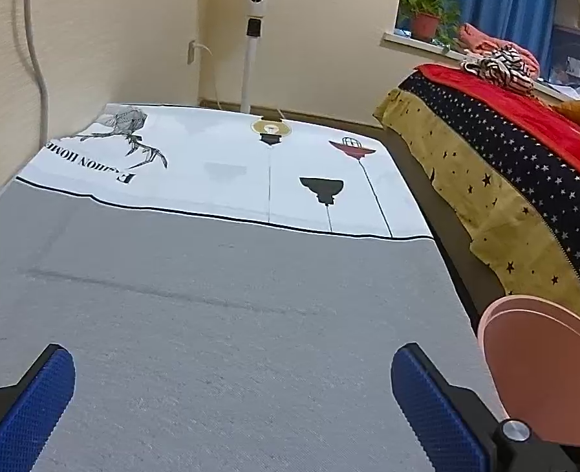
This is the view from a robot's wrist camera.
Give the 3D distance separating the surface at (352, 467) and the surface at (441, 342). Report lengths in inches. Format: JSON
Answer:
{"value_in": 5.4}
At what distance from the camera does the surface at (352, 467) appear in inches? Format: JSON
Answer:
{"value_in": 8.0}
which one is more distant the surface at (155, 42) or the surface at (344, 96)
Format: JSON
Answer:
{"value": "surface at (344, 96)"}
depth from camera for the surface at (441, 342)
Report lengths in inches. Format: JSON
Answer:
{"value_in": 11.8}
What's the distance from my viewpoint to the surface at (4, 292) in inches? Format: JSON
Answer:
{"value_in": 9.8}
Now determine: the surface at (84, 94) or the surface at (567, 300), which is farther from the camera? Format: JSON
Answer:
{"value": "surface at (84, 94)"}
